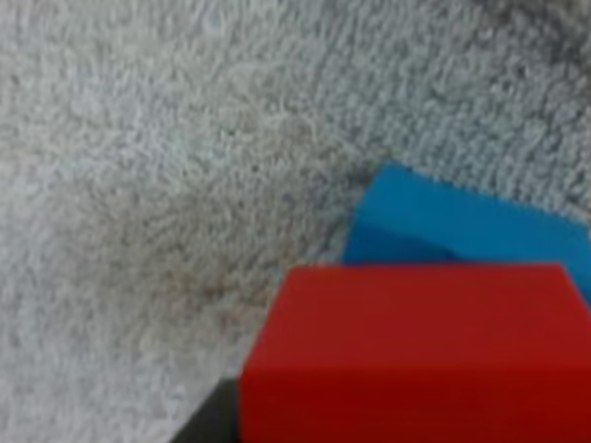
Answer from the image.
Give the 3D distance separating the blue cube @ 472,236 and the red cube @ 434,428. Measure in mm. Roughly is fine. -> Roughly 54 mm.
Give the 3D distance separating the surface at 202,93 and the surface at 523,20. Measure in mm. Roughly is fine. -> Roughly 63 mm.
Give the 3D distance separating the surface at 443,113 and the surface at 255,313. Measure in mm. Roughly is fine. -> Roughly 58 mm.
